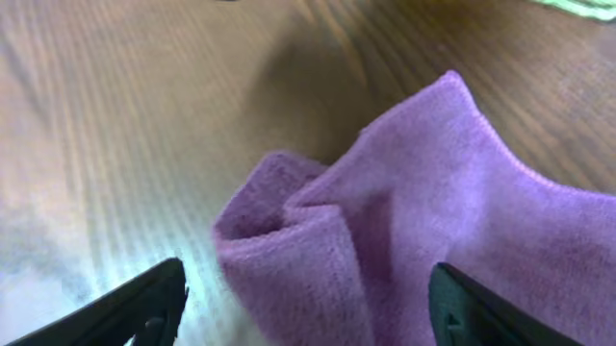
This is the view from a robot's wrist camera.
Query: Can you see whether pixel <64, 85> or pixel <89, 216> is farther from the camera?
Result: Pixel <64, 85>.
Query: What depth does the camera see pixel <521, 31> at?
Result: 8.1 in.
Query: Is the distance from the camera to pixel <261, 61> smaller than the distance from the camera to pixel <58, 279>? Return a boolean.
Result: False
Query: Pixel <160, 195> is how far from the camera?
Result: 6.8 in.
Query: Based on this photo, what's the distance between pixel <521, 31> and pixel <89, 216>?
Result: 11.4 in.
